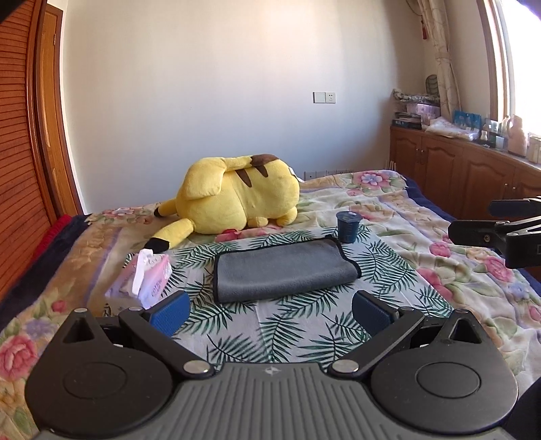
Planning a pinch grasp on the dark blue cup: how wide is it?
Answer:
5.5 centimetres
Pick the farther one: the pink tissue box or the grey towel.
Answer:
the grey towel
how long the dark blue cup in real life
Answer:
8.2 centimetres
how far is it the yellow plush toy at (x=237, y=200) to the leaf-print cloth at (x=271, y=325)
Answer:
42.6 centimetres
